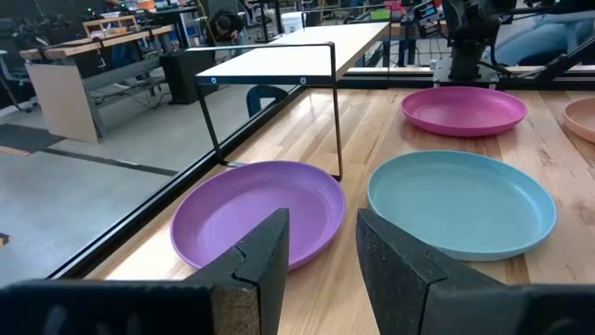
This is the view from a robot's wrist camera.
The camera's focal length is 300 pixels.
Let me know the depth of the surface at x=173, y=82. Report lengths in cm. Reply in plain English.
The camera sees the surface at x=173, y=82 at a depth of 334.8cm.
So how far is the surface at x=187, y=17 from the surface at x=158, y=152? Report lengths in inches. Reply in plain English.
The estimated distance from the surface at x=158, y=152 to the surface at x=187, y=17 is 100.9in.
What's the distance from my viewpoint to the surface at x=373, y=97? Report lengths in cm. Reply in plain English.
The surface at x=373, y=97 has a depth from the camera of 68.0cm.
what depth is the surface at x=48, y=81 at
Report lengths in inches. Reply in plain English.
From where the picture was taken, the surface at x=48, y=81 is about 109.4in away.
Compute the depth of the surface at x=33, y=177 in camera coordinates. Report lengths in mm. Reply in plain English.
The surface at x=33, y=177 sits 2438mm from the camera.
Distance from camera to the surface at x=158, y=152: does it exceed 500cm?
No
